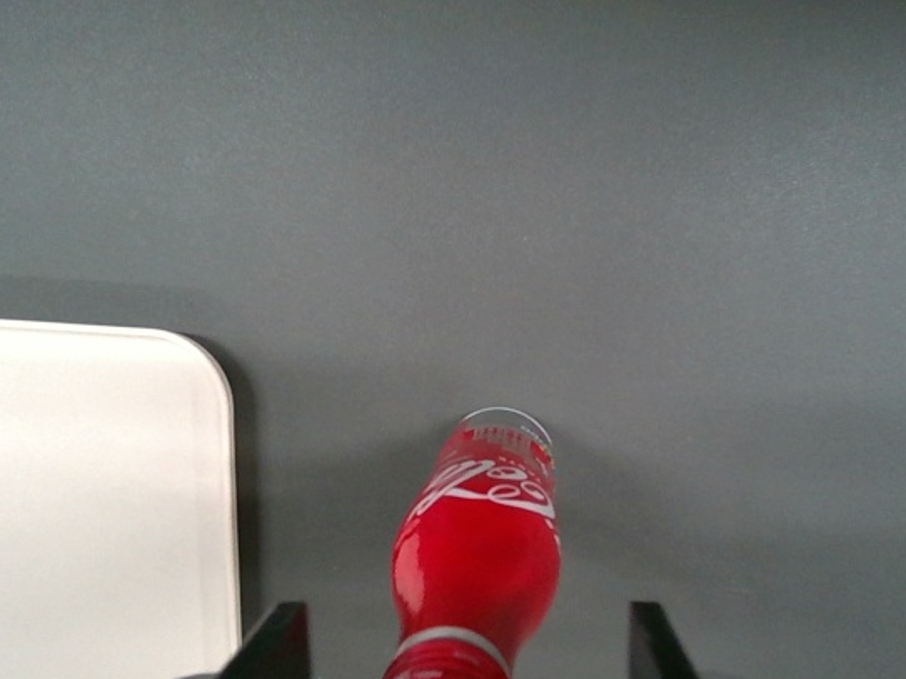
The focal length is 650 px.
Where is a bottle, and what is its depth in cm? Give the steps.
Pixel: (478, 549)
Edges: (394, 595), (544, 614)
Size in pixels = sqrt((544 - 394)^2 + (614 - 595)^2) = 151 px
Physical size: about 3.9 cm
Depth = focal length * physical size / size in pixels = 650 * 3.9 / 151 = 16.8 cm
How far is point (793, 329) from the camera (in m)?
0.282
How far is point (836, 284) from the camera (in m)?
0.277
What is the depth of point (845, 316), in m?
0.280
